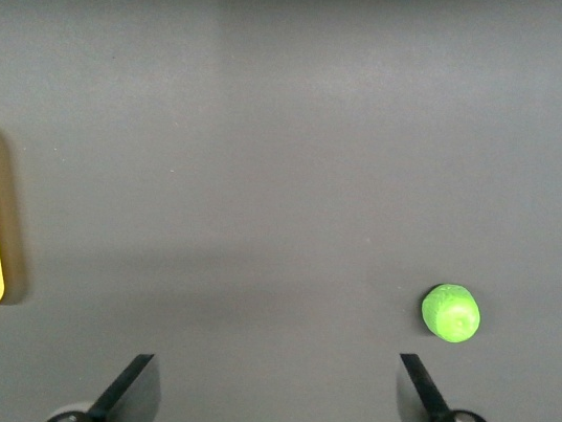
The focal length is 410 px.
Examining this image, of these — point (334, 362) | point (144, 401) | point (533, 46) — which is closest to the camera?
point (144, 401)

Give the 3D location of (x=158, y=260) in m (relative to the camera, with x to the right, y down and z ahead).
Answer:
(-0.177, 0.072, 0.592)

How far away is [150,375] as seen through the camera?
144mm

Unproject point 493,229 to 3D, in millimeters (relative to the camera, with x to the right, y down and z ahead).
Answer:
(302, 27, 560)

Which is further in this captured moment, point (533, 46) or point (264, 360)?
point (264, 360)

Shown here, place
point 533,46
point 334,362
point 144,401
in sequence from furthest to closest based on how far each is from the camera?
1. point 334,362
2. point 533,46
3. point 144,401

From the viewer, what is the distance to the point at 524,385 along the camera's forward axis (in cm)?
60.1

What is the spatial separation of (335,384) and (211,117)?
437 mm

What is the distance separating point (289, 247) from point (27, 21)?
453mm

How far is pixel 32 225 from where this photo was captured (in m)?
0.59

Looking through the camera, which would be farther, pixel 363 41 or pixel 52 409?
pixel 52 409

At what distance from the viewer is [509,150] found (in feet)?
1.77

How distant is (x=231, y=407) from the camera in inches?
24.84

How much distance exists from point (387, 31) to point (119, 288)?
517 millimetres

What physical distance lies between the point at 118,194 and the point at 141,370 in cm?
48.1

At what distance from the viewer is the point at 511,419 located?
24.10 inches

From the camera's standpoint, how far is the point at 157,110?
55.4 cm

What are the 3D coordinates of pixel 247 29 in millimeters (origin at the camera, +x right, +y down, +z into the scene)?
(-43, -233, 530)

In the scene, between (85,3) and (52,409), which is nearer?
(85,3)

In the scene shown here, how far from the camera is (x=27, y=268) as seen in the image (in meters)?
0.60

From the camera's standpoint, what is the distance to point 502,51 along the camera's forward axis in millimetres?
518

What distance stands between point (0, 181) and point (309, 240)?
44.3cm

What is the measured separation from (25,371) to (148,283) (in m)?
0.25
